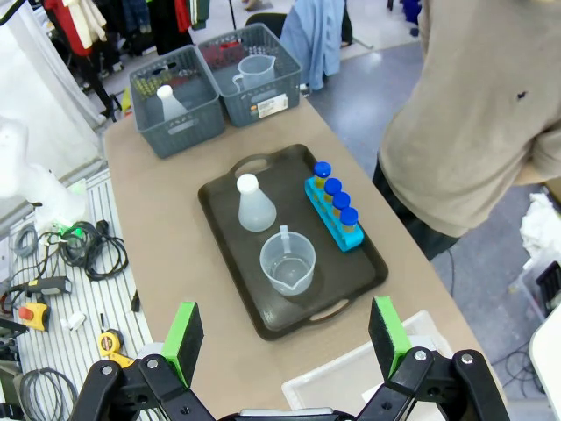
**Question:** Is the spot at pixel (233, 129) set back farther from the camera than the spot at pixel (14, 203)?
**Answer:** no

**Question:** Is the spot at pixel (444, 316) set back farther from the camera than the spot at pixel (10, 224)?
**Answer:** no

**Question:** Is the spot at pixel (143, 229) set back farther from the camera than the spot at pixel (209, 62)?
**Answer:** no

**Question:** How far do you reckon the spot at pixel (209, 62) is from the spot at pixel (10, 224)?
**Answer:** 80.8 in

